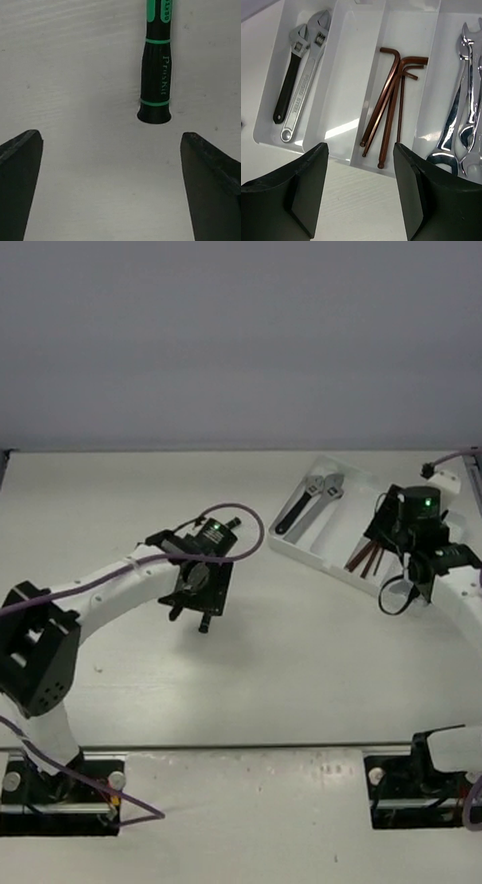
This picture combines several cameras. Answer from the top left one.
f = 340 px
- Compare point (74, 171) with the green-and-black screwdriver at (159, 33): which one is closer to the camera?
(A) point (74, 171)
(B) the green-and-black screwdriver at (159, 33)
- B
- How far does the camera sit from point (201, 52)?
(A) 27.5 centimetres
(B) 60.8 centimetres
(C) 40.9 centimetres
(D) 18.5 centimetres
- D
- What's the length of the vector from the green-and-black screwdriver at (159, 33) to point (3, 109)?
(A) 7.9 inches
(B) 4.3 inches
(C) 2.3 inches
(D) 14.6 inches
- B
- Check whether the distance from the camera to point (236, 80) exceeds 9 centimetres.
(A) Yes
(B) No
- A
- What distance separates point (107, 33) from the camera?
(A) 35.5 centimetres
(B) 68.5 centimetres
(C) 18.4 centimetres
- C
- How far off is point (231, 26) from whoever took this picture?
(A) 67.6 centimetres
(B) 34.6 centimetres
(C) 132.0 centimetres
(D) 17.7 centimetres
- D
